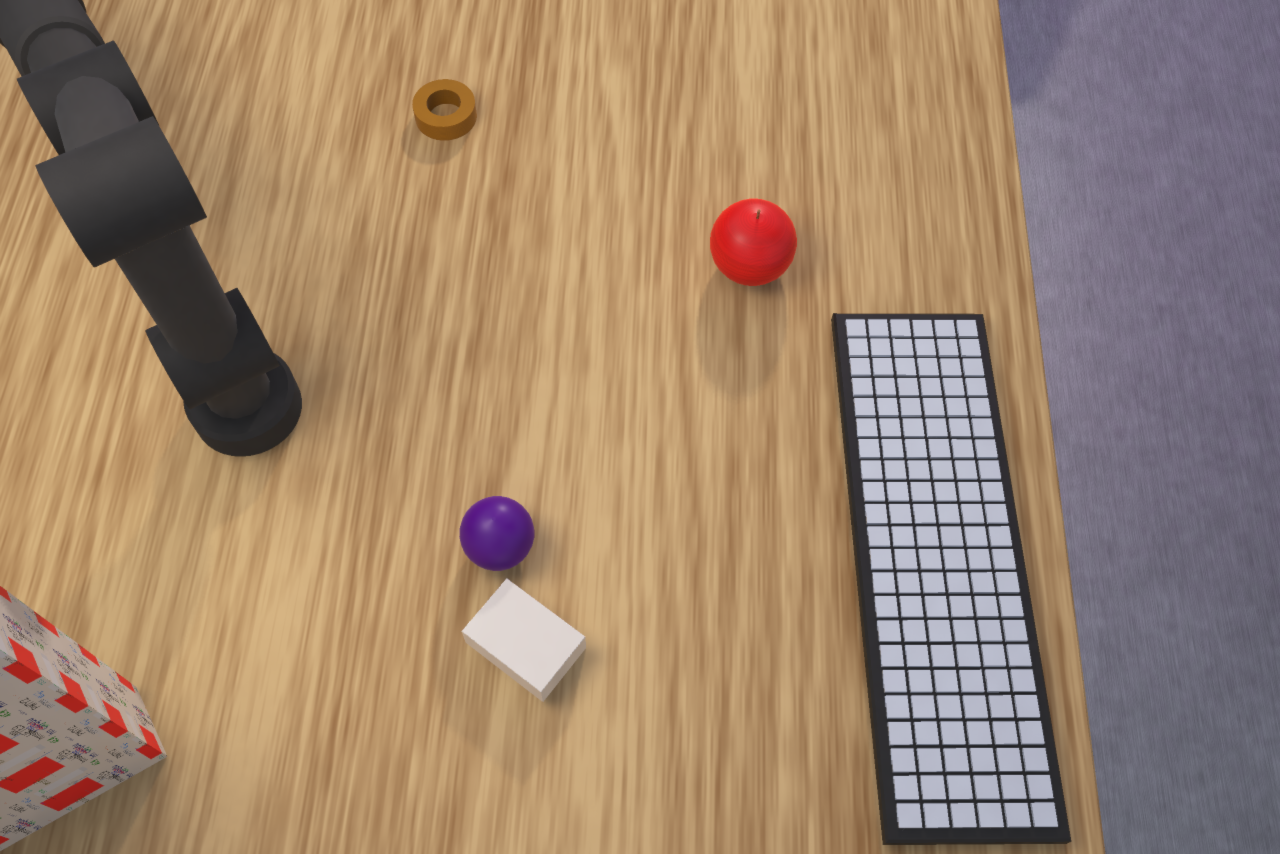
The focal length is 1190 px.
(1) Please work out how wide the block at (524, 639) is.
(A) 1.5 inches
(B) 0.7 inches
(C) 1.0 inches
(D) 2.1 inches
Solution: D
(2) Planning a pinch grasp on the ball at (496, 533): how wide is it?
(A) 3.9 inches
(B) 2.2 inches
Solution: B
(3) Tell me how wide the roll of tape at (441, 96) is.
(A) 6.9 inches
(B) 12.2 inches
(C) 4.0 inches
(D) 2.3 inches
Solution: D
